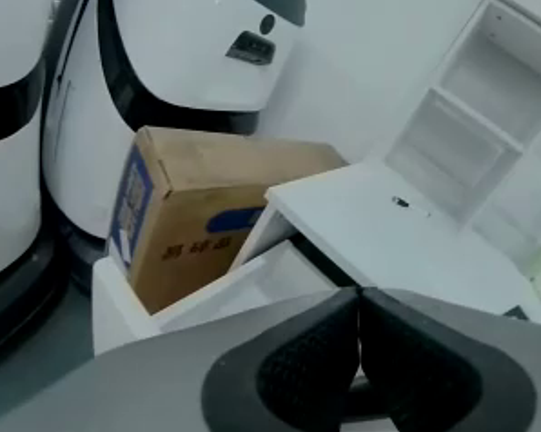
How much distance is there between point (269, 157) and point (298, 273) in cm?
26.5

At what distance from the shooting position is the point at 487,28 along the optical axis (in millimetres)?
461

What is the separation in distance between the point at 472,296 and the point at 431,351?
1.404 ft

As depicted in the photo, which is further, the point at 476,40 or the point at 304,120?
the point at 304,120

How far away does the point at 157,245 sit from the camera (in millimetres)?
491

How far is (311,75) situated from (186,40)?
0.547 meters

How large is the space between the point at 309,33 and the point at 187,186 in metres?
0.821

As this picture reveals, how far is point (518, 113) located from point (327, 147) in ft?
2.005

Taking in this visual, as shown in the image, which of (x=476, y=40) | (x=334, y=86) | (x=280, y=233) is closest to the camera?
(x=280, y=233)

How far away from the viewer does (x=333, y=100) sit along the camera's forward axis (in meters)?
0.889

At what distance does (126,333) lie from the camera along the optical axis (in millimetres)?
195

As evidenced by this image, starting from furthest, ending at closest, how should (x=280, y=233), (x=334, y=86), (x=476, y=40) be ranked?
(x=334, y=86) > (x=476, y=40) > (x=280, y=233)

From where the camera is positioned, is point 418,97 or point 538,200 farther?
point 538,200

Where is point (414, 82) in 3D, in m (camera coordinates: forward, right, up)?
(0.700, 0.436, 0.413)

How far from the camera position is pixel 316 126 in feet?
3.118

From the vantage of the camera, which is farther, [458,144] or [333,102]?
[333,102]

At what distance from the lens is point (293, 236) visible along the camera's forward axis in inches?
20.34

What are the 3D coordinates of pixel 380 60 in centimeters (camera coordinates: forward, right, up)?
(75.1, 34.1, 50.9)

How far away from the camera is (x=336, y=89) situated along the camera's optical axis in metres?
0.871

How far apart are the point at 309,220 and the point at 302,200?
0.137ft

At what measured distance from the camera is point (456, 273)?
0.411m

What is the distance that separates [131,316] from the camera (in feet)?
0.640

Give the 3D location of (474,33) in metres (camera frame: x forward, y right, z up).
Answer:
(0.452, 0.487, 0.449)
